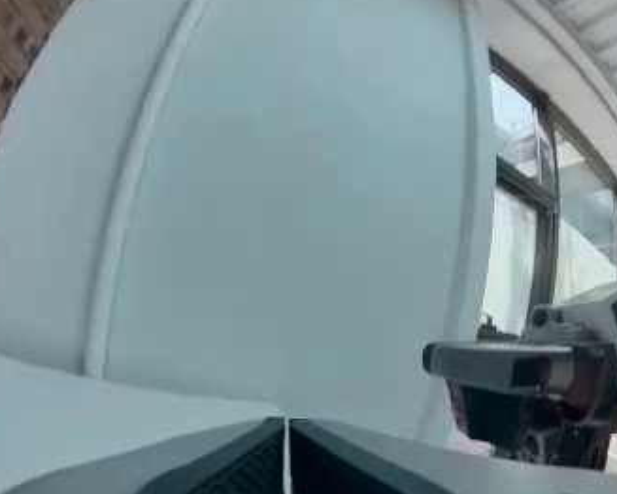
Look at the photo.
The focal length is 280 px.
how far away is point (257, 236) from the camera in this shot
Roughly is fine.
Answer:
62 centimeters.
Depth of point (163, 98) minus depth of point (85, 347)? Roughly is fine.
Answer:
11 centimeters.
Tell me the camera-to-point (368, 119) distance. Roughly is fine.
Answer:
75 centimeters.
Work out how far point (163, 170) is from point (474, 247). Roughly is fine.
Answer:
84 centimeters.
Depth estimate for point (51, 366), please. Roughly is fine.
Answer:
44 centimeters.
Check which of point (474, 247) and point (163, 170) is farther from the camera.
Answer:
Point (474, 247).
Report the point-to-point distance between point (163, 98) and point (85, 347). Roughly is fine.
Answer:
57 centimeters.
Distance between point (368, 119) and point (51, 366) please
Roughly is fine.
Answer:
98 centimeters.
